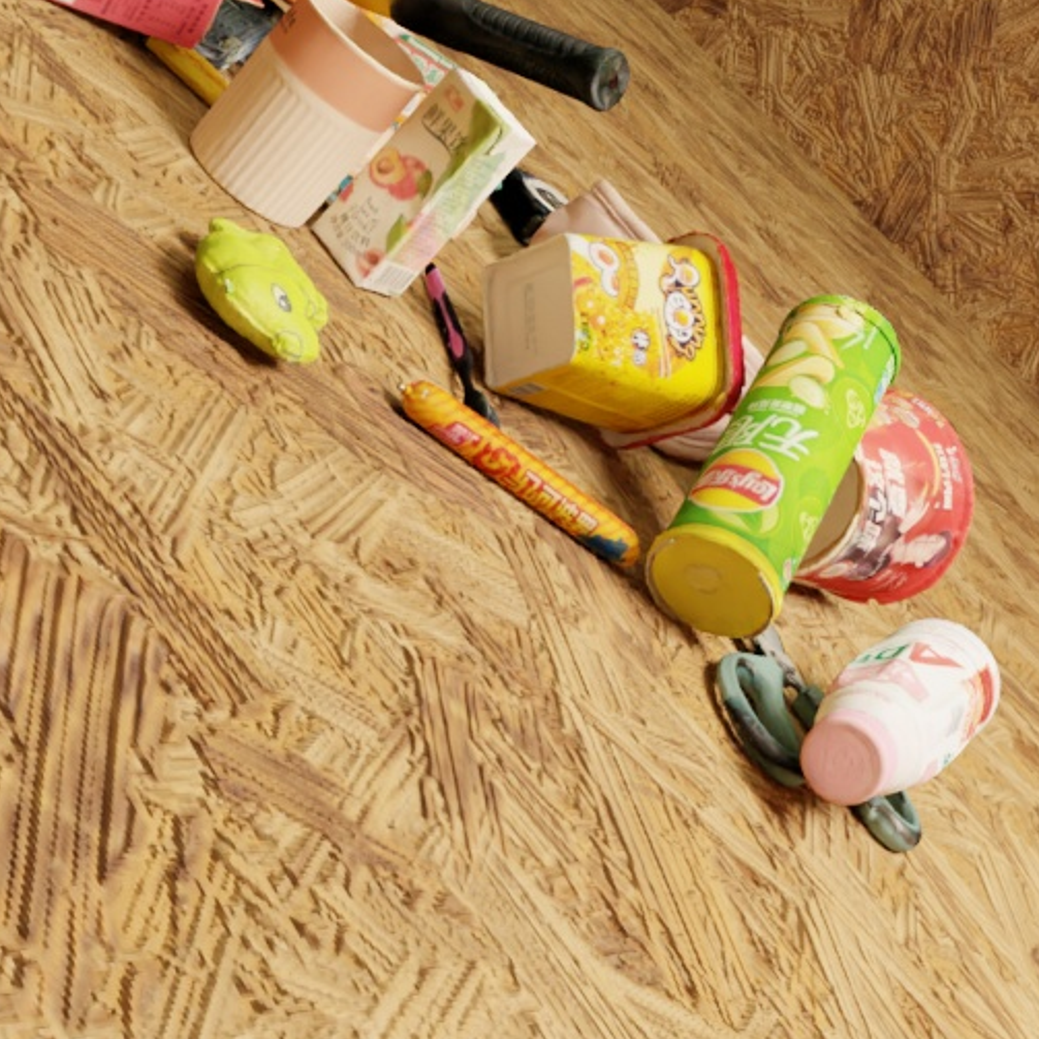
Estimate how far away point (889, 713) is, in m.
0.903
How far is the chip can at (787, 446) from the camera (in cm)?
102.0
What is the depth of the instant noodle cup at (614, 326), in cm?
107.3
